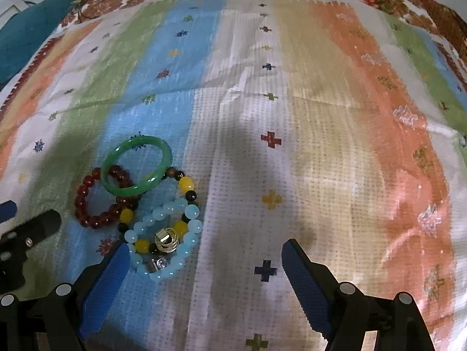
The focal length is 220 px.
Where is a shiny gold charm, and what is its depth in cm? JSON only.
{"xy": [166, 238], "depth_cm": 17.3}
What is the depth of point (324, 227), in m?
0.161
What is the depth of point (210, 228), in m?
0.177
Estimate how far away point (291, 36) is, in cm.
27.3
